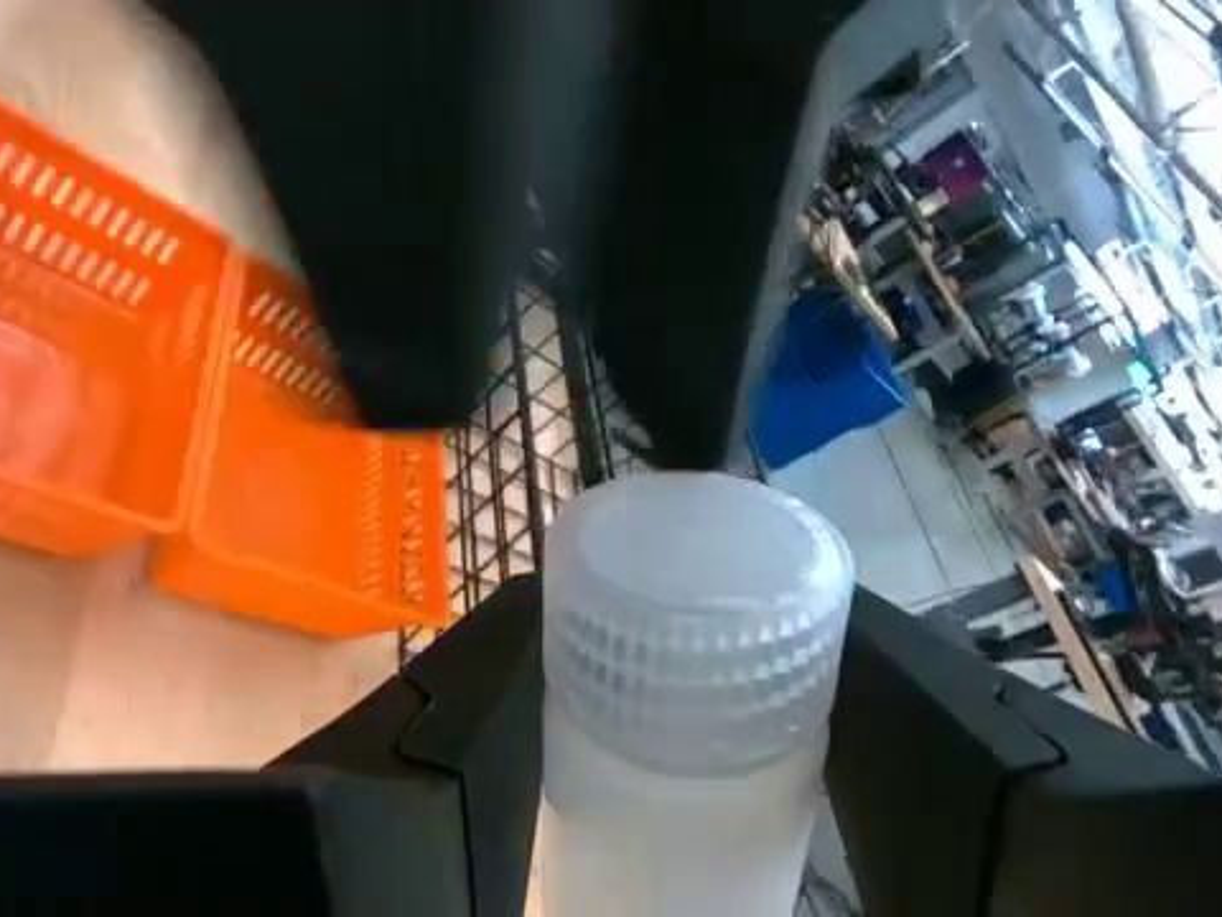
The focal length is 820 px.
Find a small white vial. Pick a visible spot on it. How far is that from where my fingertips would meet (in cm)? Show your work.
Where the fingertips would meet: at (668, 602), depth ≈ 10.9 cm
Small white vial: at (691, 635), depth ≈ 7.9 cm
Forward = object depth - fingertip depth = 7.9 - 10.9 = -3.0 cm
Right of the fingertips ≈ -0.1 cm
Down from the fingertips ≈ -0.2 cm
Total distance = √(forward² + right² + down²) = √((-3.0)² + (-0.1)² + (-0.2)²) = 3.0 cm
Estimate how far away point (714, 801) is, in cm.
8.6
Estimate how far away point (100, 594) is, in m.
0.30
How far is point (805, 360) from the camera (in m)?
3.29
